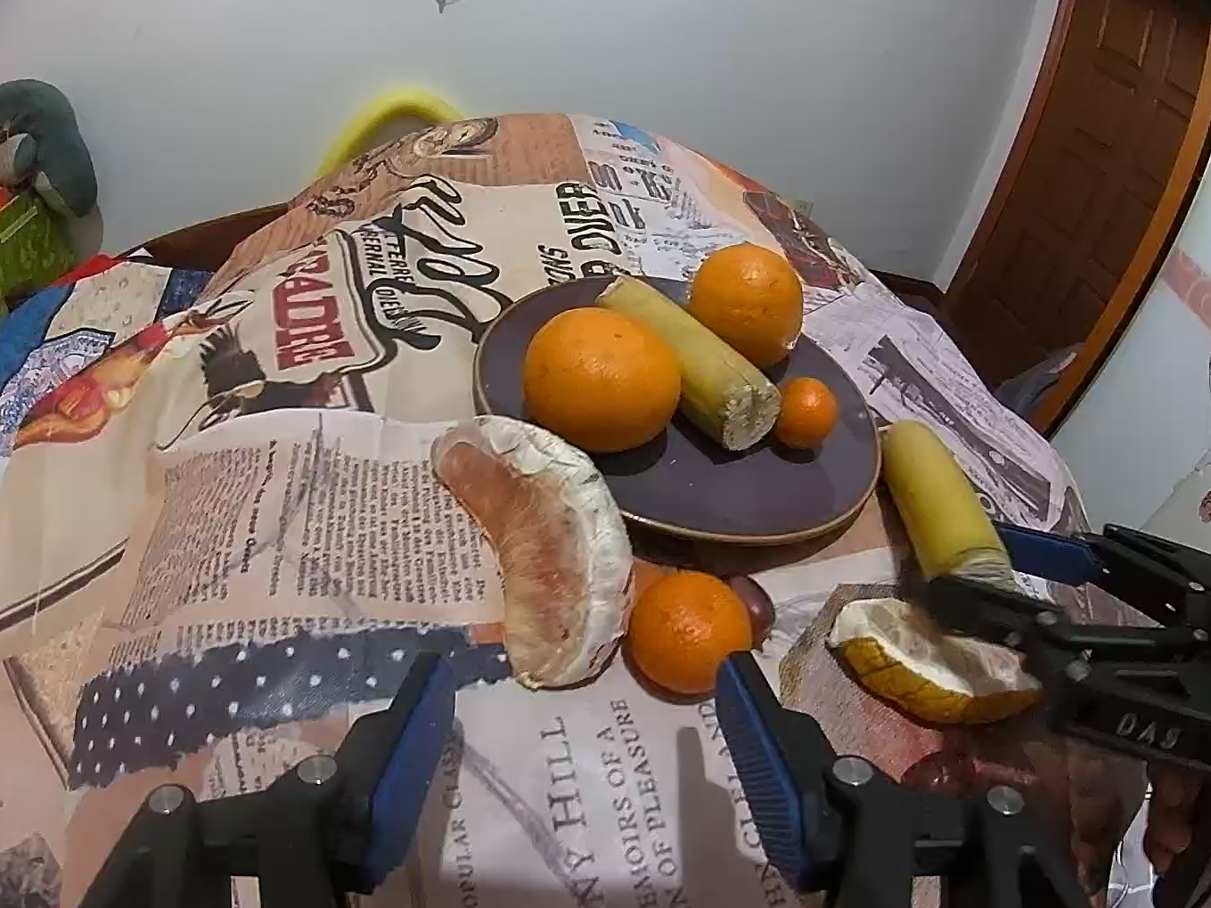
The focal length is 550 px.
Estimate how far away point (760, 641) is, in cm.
17.5
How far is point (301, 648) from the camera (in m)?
0.143
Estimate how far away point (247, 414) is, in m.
0.197
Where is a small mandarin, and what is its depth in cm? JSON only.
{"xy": [687, 623], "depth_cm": 15.2}
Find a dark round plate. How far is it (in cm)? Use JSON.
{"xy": [683, 486], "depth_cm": 22.1}
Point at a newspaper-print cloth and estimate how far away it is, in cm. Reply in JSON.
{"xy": [227, 546], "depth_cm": 15.6}
